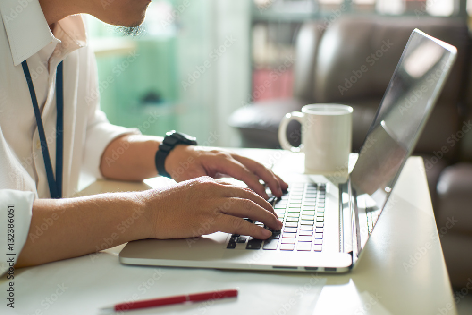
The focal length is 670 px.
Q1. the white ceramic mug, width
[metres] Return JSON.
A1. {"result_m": 0.097}

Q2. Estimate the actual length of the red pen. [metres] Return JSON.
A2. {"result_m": 0.126}

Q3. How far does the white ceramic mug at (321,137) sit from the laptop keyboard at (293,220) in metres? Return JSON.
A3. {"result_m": 0.231}

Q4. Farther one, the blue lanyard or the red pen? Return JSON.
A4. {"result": "blue lanyard"}

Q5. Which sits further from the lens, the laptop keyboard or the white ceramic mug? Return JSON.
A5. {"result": "white ceramic mug"}

